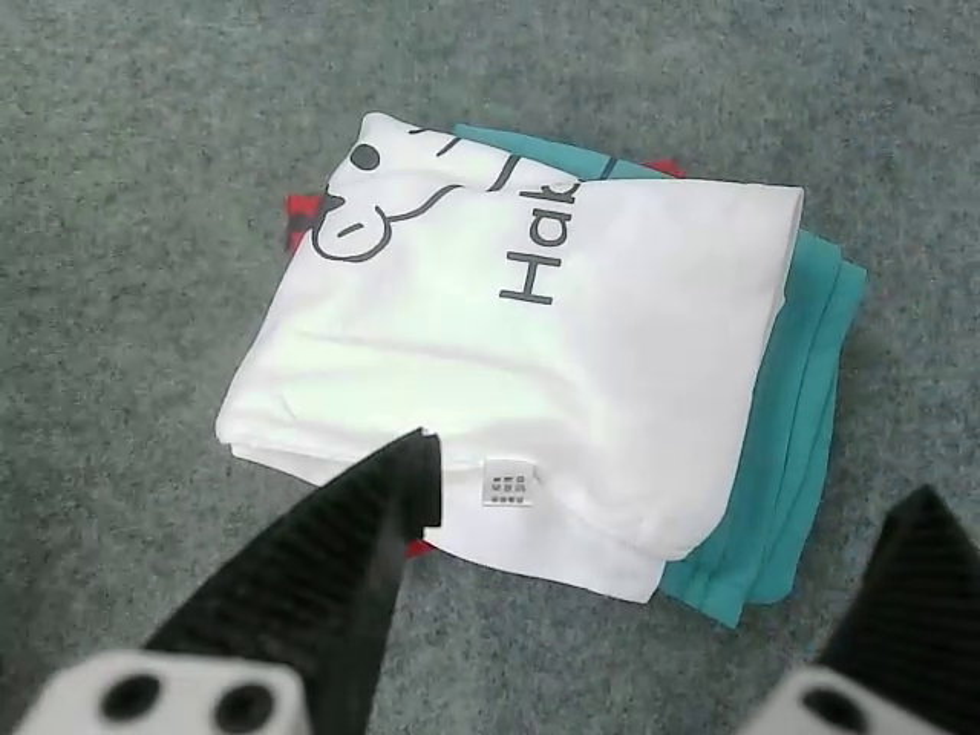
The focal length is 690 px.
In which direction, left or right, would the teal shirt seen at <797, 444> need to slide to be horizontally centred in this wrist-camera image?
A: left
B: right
A
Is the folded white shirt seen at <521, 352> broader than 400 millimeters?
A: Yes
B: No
B
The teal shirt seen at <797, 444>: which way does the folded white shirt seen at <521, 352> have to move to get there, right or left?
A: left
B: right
B
